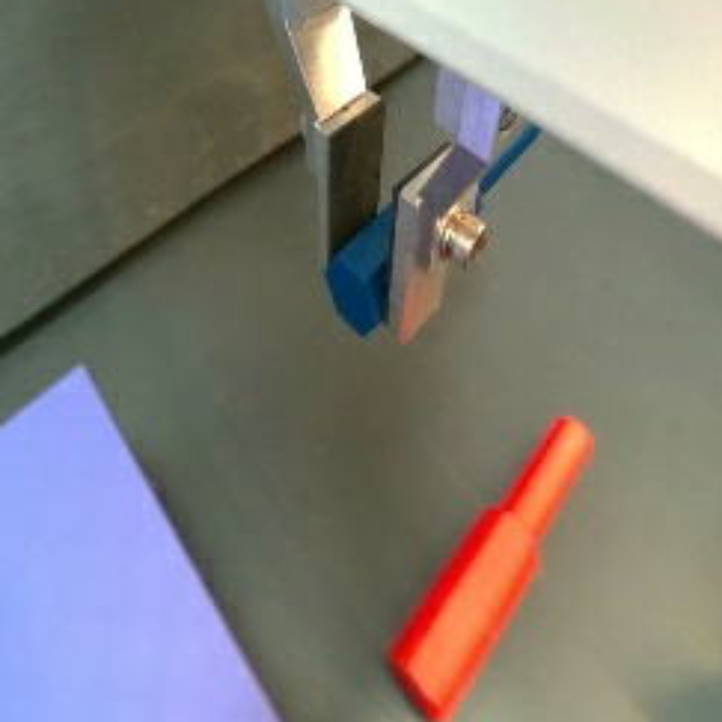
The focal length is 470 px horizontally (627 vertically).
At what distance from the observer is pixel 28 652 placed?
0.349ft

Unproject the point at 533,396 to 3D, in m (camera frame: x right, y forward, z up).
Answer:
(0.077, 0.210, -0.012)

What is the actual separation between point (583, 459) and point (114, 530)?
16.4cm

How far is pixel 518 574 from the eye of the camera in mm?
157

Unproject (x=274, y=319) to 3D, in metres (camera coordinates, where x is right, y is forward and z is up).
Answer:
(-0.041, 0.221, 0.015)

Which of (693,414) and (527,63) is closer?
(527,63)

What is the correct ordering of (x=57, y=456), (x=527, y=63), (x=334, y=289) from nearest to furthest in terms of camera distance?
1. (x=527, y=63)
2. (x=57, y=456)
3. (x=334, y=289)

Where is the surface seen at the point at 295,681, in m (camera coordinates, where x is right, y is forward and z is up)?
(-0.022, 0.155, -0.082)

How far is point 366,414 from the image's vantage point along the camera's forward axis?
201 mm

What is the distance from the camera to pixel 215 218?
248 mm

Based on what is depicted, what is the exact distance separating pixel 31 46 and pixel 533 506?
0.25m

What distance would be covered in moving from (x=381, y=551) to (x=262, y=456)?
56 mm

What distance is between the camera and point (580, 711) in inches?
6.14

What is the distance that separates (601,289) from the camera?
0.24m

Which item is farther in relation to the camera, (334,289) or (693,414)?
(693,414)

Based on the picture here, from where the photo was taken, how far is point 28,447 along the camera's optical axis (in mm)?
128

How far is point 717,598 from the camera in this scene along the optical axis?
17.5 centimetres

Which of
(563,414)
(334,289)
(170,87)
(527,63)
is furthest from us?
(170,87)

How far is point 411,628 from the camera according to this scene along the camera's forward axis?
15.2 centimetres

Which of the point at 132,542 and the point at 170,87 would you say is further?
the point at 170,87

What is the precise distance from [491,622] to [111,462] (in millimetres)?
123

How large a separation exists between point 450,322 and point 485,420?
0.04m

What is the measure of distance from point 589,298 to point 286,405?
15.6 cm
